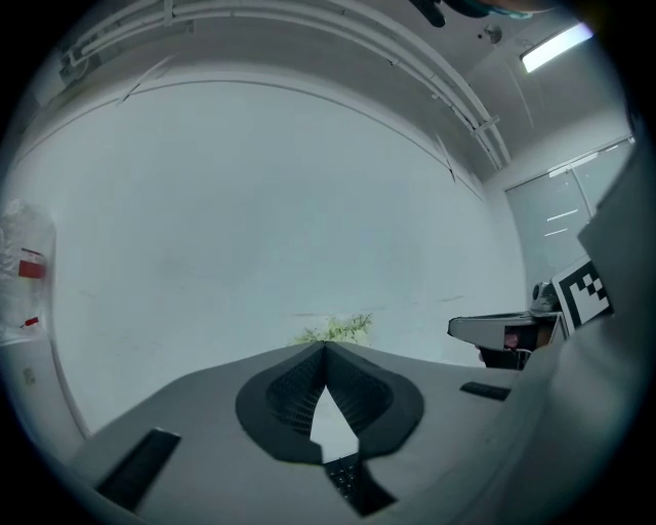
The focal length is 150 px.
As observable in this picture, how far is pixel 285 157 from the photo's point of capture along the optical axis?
496 millimetres

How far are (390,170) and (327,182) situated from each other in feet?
1.300

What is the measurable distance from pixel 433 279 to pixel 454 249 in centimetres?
35.8

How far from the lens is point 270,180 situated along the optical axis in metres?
0.462

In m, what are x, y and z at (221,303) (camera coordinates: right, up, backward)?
(-0.285, -0.107, -0.360)

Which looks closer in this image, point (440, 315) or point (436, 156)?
point (440, 315)

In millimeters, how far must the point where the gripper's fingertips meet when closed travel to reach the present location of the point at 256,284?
357

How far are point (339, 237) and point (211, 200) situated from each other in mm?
428

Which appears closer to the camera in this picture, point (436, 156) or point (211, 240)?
point (211, 240)

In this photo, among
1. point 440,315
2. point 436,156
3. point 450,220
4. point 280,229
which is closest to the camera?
point 280,229

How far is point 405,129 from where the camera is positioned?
919mm

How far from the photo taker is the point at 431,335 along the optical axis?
2.023ft

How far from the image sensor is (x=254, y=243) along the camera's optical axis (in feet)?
1.366

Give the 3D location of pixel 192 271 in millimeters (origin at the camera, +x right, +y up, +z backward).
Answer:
(-372, -23, -342)

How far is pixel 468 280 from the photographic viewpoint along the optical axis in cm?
85.2

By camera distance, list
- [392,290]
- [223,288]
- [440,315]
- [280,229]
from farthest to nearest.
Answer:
[440,315] > [392,290] > [280,229] > [223,288]

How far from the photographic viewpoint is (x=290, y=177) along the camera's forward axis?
0.490 m

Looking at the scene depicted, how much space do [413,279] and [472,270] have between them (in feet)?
2.420

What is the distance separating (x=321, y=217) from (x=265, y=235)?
189mm

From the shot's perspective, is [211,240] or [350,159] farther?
[350,159]

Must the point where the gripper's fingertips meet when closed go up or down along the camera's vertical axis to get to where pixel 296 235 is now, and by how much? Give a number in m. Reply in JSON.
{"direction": "up", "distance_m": 0.138}

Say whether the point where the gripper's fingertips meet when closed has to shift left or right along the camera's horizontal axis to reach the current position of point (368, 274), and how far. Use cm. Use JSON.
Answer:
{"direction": "right", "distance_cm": 13.4}

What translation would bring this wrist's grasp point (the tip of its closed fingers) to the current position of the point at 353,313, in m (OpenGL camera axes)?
(0.074, -0.113, -0.383)

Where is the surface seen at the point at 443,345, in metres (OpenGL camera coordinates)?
(0.604, -0.433, -0.647)

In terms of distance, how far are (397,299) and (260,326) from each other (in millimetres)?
492

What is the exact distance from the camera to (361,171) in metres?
0.617

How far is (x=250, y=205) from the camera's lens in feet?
1.403
